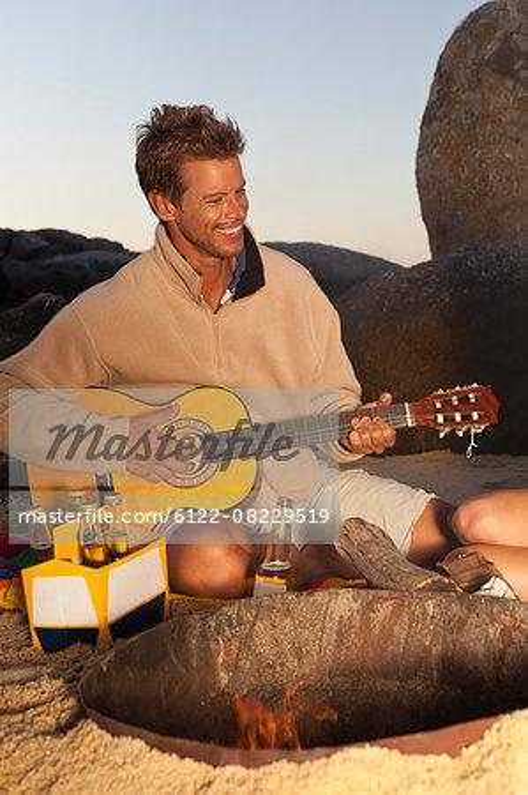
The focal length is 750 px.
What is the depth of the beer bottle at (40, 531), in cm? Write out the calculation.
Edge pixels: (37, 507), (43, 561)
Real size: about 19.8 cm
Apparent size = sqrt((43 - 37)^2 + (561 - 507)^2) = 54 px
Depth = focal length * real size / apparent size = 750 * 19.8 / 54 = 275.0 cm
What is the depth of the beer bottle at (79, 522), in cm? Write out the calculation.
Edge pixels: (78, 490), (84, 563)
Real size: about 24.6 cm
Apparent size = sqrt((84 - 78)^2 + (563 - 490)^2) = 73 px
Depth = focal length * real size / apparent size = 750 * 24.6 / 73 = 252.7 cm
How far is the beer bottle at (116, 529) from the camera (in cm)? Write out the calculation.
Edge pixels: (111, 492), (120, 557)
Real size: about 22.2 cm
Apparent size = sqrt((120 - 111)^2 + (557 - 492)^2) = 66 px
Depth = focal length * real size / apparent size = 750 * 22.2 / 66 = 252.3 cm
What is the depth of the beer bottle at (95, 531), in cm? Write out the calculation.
Edge pixels: (87, 502), (96, 567)
Real size: about 21.8 cm
Apparent size = sqrt((96 - 87)^2 + (567 - 502)^2) = 66 px
Depth = focal length * real size / apparent size = 750 * 21.8 / 66 = 247.7 cm
